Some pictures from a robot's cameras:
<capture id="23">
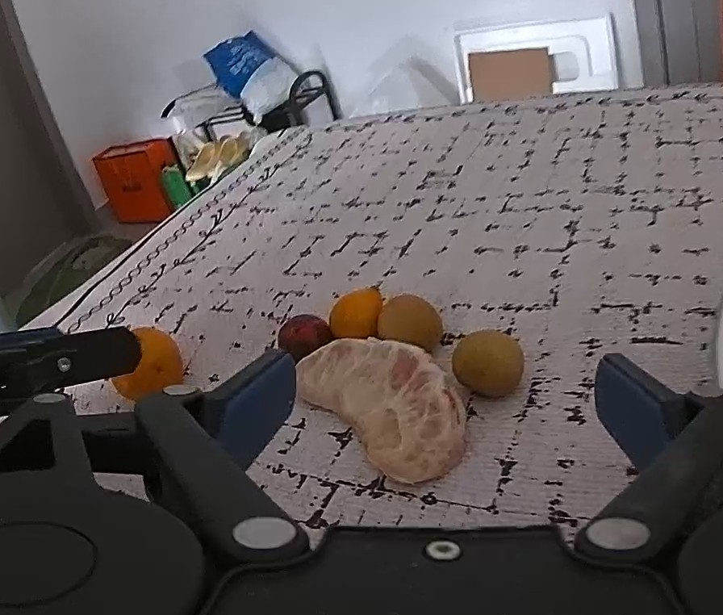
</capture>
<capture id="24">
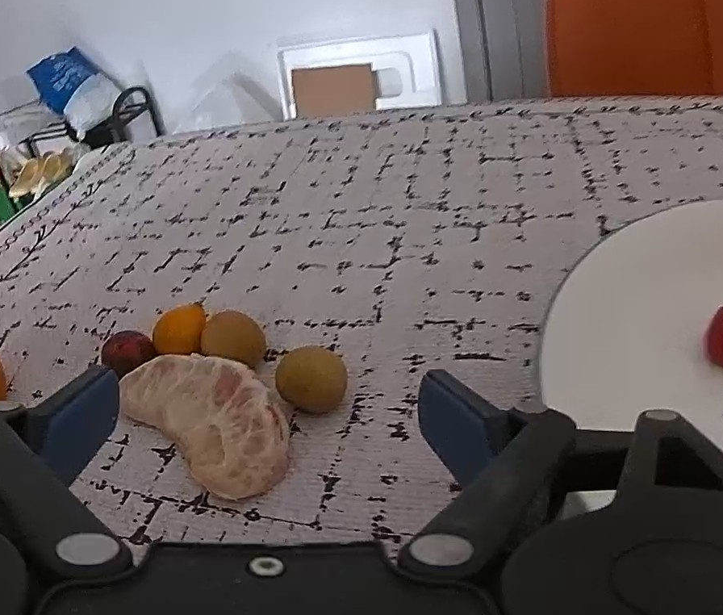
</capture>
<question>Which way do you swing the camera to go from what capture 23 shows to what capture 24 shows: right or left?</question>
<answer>Right.</answer>
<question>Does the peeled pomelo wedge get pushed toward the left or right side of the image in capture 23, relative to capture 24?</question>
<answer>Right.</answer>
